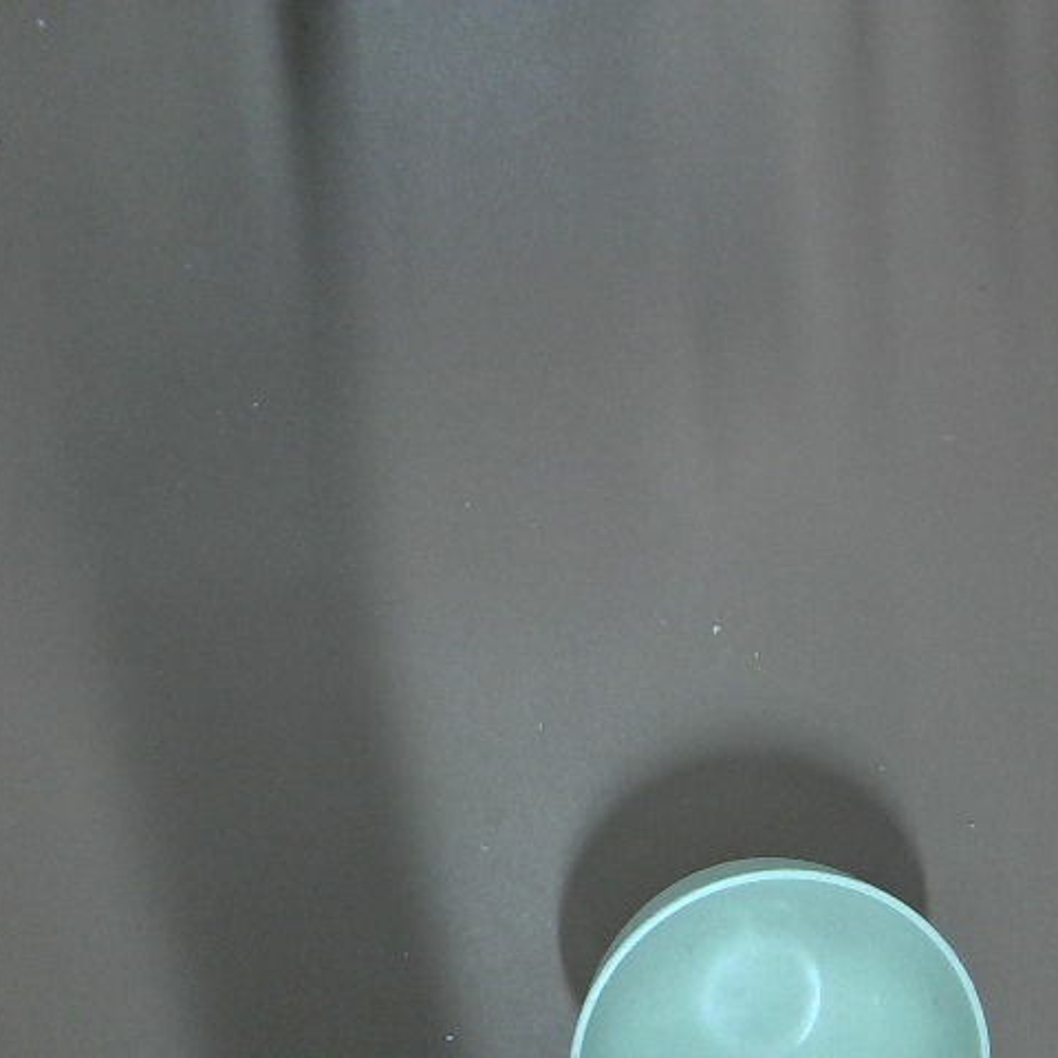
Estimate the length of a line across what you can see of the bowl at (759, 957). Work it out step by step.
Actual size ≈ 11.3 cm
Opposite edges: (605, 958), (957, 958)
Apparent size = 957 - 605 = 352 px
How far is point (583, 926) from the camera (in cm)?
37.2
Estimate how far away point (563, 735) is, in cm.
36.9
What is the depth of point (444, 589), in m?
0.36
